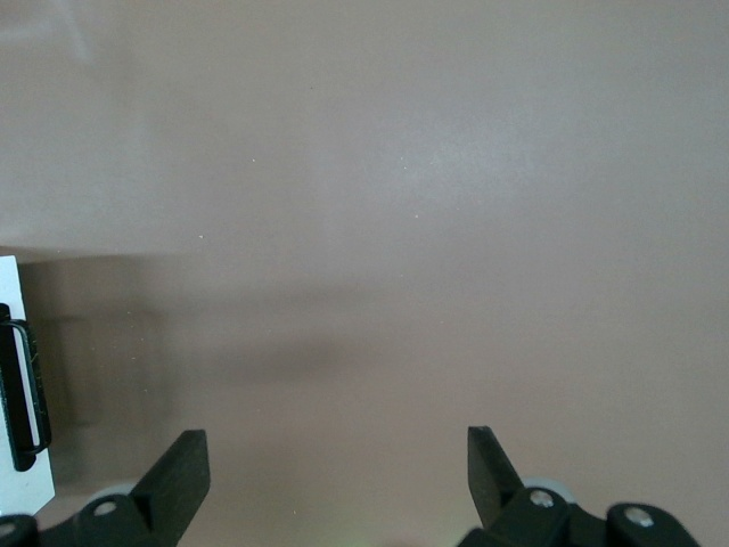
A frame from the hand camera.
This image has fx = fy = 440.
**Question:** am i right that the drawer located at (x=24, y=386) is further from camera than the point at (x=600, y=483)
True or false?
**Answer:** false

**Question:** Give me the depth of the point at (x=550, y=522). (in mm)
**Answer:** The camera is 97 millimeters from the point at (x=550, y=522).

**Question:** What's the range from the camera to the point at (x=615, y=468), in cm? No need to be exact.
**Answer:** It's about 67 centimeters away.

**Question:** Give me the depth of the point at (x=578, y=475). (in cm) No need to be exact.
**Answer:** About 67 centimeters from the camera.

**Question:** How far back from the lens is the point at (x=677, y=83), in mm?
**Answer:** It's about 588 millimeters away.

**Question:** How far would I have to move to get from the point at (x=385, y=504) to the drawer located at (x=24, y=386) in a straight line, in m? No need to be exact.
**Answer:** Roughly 0.52 meters in a straight line.

